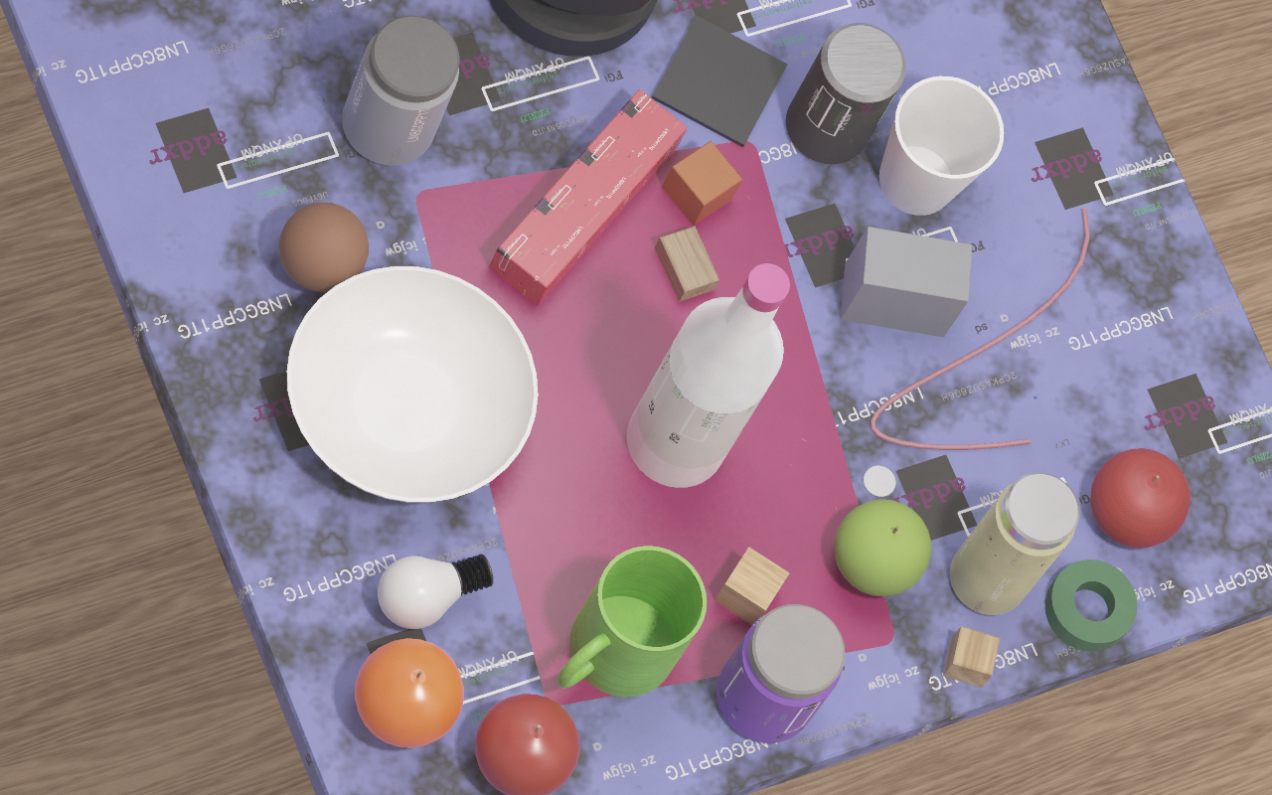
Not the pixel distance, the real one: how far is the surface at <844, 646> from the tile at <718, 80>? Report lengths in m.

0.5 m

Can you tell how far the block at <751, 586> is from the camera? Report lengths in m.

4.0 m

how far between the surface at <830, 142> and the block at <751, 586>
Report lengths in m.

0.4 m

